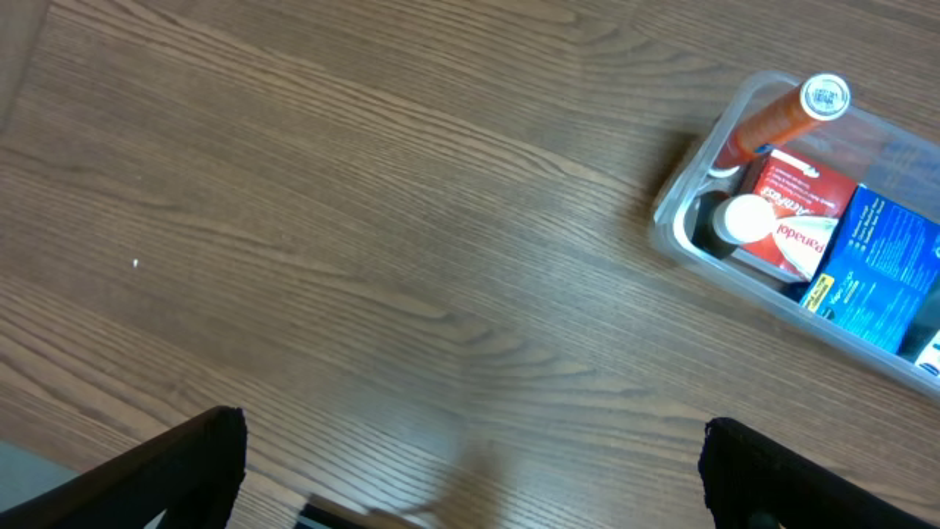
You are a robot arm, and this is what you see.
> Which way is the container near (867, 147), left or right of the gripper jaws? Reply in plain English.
To grasp the container near (867, 147), the jaws have to slide right.
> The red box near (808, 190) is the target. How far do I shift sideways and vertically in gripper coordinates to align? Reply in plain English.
To line the gripper up with the red box near (808, 190) in its own frame, it should move 26.0 cm to the right and 3.6 cm down.
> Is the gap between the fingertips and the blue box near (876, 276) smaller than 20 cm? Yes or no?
no
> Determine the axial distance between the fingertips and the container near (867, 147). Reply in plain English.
The approach depth from the fingertips to the container near (867, 147) is about 26.6 cm.
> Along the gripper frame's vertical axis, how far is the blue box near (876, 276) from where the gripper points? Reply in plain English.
The up/down offset of the blue box near (876, 276) from the tool axis, in the end effector's frame, is 9.2 cm down.
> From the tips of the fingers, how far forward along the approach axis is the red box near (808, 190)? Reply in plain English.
Only counting the approach direction, the red box near (808, 190) is forward of the fingertip plane by 28.4 cm.
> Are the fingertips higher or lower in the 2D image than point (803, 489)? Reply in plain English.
The fingertips are higher in the 2D image.
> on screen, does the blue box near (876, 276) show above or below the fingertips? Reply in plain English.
In the photo, the blue box near (876, 276) is above the fingertips.
